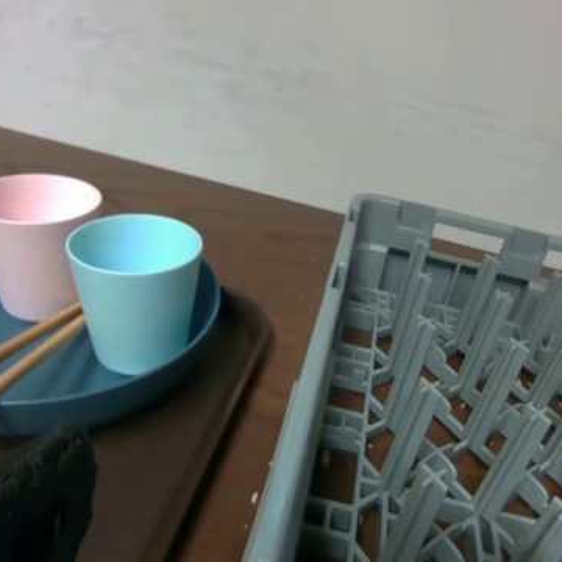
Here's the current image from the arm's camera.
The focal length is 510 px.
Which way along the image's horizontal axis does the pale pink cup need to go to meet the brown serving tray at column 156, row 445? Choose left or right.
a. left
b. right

b.

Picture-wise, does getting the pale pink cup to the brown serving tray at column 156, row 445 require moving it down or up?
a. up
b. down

b.

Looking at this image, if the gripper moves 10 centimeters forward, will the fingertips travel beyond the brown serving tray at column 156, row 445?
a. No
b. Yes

a.

